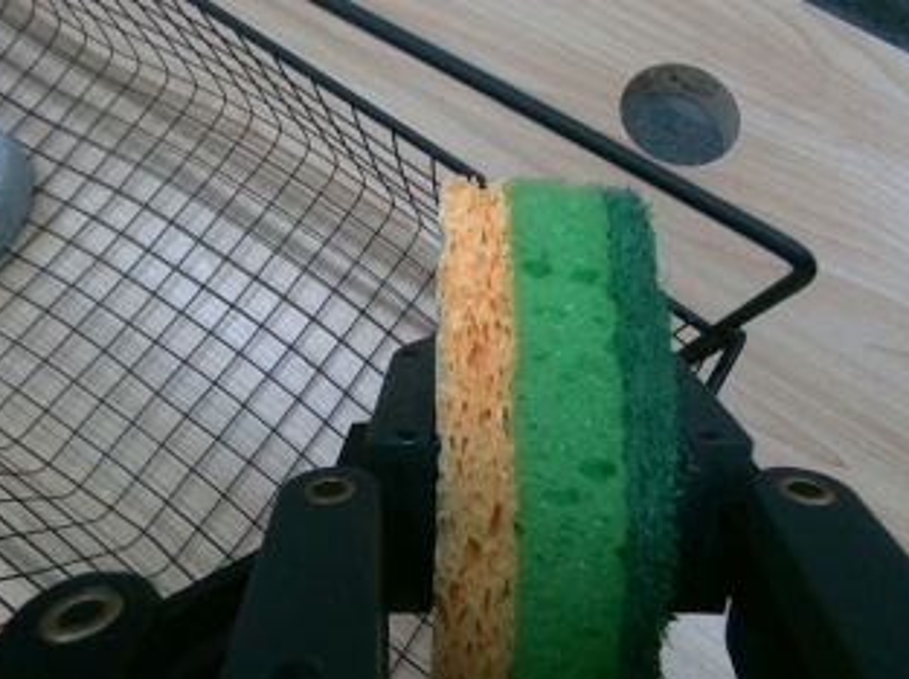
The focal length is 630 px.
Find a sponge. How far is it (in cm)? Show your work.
Location: (553, 335)
Opposite edges: (442, 436), (674, 438)
Size in pixels = √((674 - 442)² + (438 - 436)²) = 232 px
Actual size ≈ 2.6 cm
Depth = focal length · actual size / size in pixels = 630 · 2.6 / 232 = 7.1 cm
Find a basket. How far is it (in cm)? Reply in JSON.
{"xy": [106, 398], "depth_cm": 21.2}
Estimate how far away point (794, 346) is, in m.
0.231
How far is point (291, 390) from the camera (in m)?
0.216
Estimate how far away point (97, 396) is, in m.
0.212
